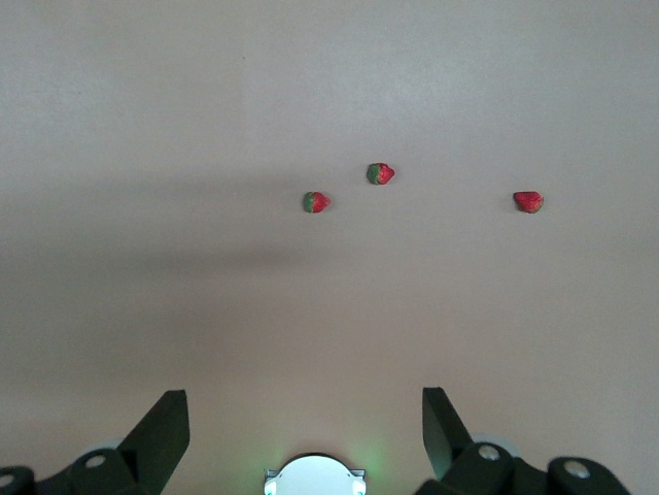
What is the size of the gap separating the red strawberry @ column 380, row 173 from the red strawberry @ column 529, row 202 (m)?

About 0.186 m.

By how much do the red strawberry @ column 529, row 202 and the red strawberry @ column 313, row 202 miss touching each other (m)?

About 0.274 m.

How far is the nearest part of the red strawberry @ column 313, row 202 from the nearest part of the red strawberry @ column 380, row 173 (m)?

About 0.064 m.

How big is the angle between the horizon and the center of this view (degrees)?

About 73°.

